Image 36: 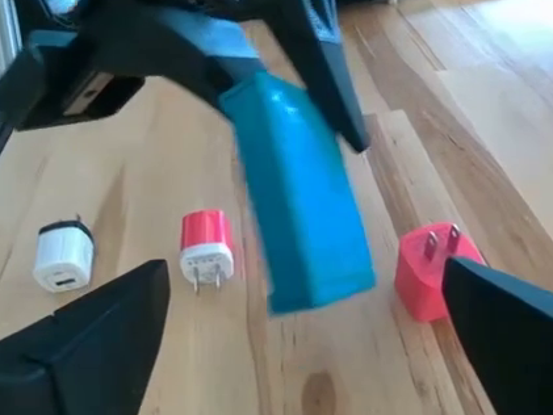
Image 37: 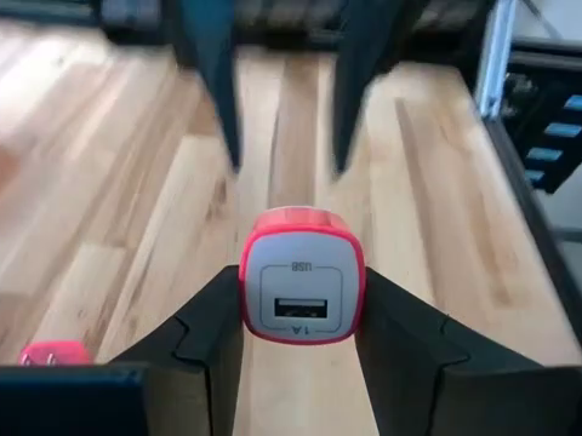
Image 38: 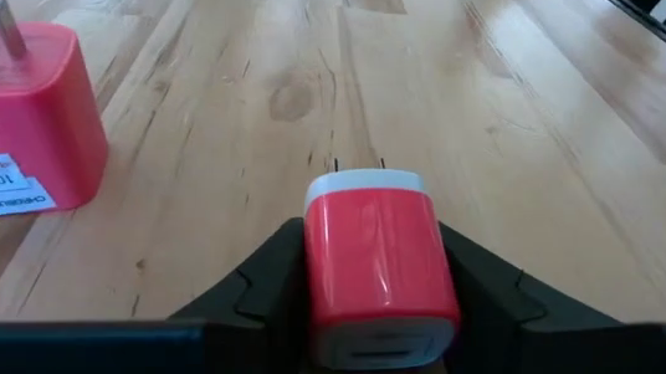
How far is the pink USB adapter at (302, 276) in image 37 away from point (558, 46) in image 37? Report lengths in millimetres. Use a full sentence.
The straight-line distance between the pink USB adapter at (302, 276) in image 37 and point (558, 46) in image 37 is 636 millimetres.

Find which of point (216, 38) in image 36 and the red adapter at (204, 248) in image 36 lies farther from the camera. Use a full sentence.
Comparing how far point (216, 38) in image 36 and the red adapter at (204, 248) in image 36 are from the camera, the farther is the red adapter at (204, 248) in image 36.

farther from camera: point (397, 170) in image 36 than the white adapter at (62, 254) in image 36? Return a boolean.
True

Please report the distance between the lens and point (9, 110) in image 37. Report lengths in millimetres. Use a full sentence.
Point (9, 110) in image 37 is at a depth of 379 millimetres.

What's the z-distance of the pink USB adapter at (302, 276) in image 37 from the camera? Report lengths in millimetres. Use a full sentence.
In camera coordinates, the pink USB adapter at (302, 276) in image 37 has a depth of 91 millimetres.

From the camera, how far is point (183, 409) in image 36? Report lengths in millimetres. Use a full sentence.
The distance between the lens and point (183, 409) in image 36 is 215 millimetres.

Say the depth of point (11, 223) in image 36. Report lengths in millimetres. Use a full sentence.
Looking through the camera, point (11, 223) in image 36 is about 321 millimetres away.

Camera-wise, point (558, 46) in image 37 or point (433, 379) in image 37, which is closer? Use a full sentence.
For point (558, 46) in image 37 versus point (433, 379) in image 37, closer to the camera is point (433, 379) in image 37.

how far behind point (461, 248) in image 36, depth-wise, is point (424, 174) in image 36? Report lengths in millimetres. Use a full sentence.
The range offset of point (424, 174) in image 36 beyond point (461, 248) in image 36 is 92 millimetres.

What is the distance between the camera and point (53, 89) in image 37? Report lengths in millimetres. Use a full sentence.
Looking through the camera, point (53, 89) in image 37 is about 412 millimetres away.

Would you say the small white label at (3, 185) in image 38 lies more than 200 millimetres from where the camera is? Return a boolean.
False

